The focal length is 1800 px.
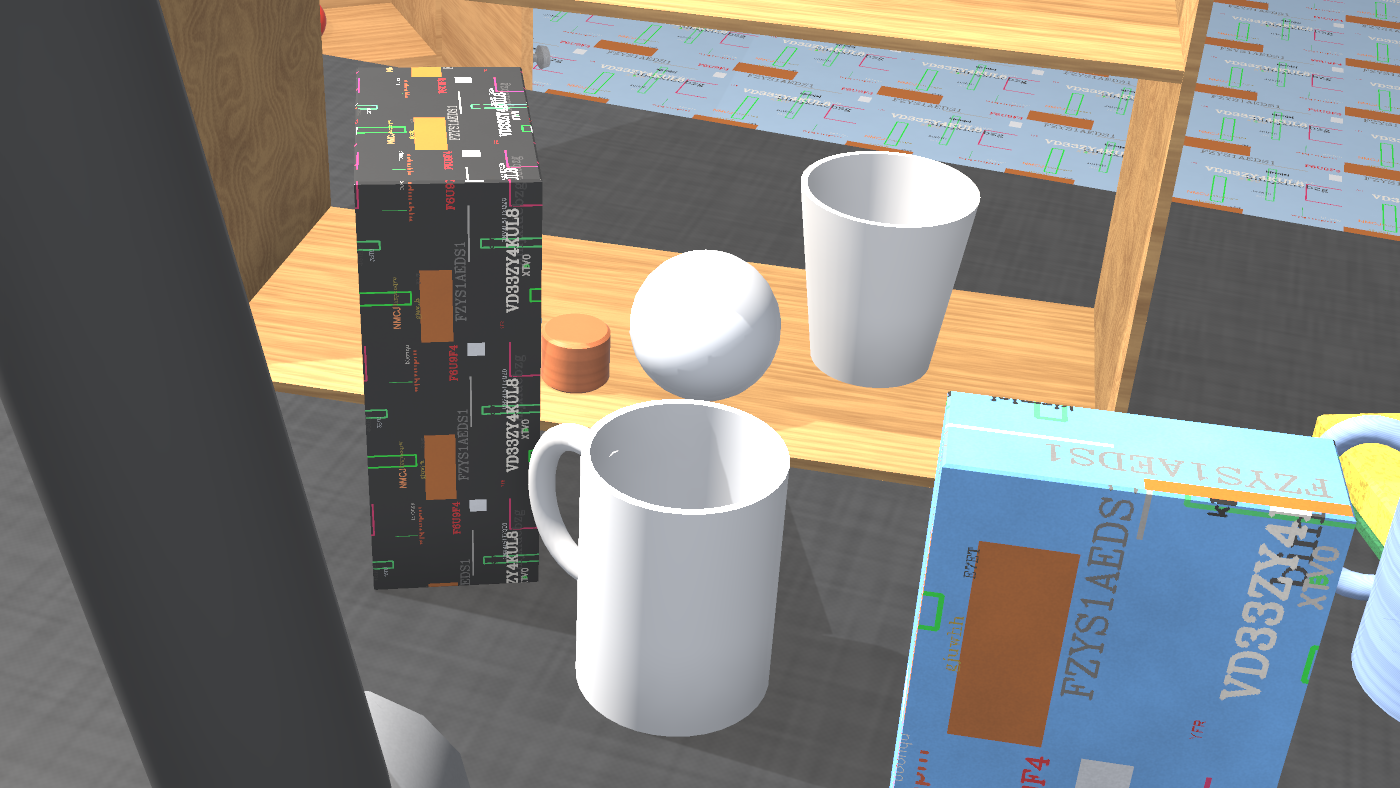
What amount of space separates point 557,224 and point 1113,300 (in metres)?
0.307

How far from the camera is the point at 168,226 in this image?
0.322m

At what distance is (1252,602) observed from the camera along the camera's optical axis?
0.461 m

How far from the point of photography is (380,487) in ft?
2.165

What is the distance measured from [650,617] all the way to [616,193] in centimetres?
43.9

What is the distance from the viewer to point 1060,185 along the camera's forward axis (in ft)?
3.404

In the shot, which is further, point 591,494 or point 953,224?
point 953,224

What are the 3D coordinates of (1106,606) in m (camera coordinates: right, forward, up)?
(0.106, 0.468, -0.055)

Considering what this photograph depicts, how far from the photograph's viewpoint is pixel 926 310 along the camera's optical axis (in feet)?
2.630

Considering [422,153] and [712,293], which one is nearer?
[422,153]

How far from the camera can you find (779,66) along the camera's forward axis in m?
3.598

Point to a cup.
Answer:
[881, 266]

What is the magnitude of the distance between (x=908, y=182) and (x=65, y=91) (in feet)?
1.881

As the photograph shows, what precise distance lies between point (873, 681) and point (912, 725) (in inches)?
6.17

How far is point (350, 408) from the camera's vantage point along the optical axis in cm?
79.3

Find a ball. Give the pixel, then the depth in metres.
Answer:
(705, 325), 0.762 metres

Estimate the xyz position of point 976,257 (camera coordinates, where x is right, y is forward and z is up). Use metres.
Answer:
(0.146, 0.953, 0.072)

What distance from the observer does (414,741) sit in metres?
0.432

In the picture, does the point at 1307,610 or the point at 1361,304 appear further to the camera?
the point at 1361,304
